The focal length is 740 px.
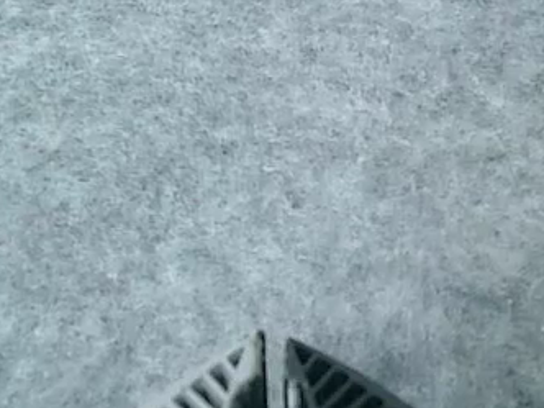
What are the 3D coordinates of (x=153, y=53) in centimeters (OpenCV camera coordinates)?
(-3.6, -4.6, 23.9)

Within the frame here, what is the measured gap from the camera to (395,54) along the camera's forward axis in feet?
0.79

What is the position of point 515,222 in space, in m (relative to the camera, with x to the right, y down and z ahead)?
(0.071, 0.005, 0.211)

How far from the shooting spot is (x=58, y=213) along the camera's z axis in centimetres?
21.1

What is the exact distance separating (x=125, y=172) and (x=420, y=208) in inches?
3.36

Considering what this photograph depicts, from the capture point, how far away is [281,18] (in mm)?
248

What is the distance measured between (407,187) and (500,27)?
0.07 metres

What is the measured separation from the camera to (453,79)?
23.7 cm

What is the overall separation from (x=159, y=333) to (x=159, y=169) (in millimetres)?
49

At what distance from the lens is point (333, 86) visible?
23.5 cm

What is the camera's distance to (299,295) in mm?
200

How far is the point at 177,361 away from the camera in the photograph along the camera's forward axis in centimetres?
19.0

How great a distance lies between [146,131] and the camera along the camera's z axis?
224 mm

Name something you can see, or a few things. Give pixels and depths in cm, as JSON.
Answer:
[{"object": "grey tabletop", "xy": [159, 100], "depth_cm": 23.0}]

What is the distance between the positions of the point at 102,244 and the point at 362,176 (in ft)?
0.25
